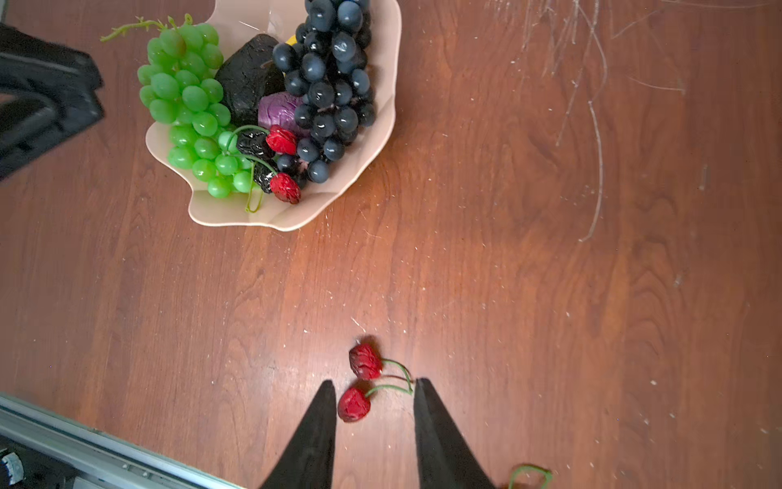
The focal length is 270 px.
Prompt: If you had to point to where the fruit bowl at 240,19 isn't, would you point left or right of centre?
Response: Right

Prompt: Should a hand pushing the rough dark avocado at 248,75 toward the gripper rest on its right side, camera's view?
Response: No

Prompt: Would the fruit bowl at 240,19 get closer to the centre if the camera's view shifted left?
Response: Yes

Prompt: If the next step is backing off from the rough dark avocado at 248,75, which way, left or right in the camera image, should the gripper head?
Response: Right

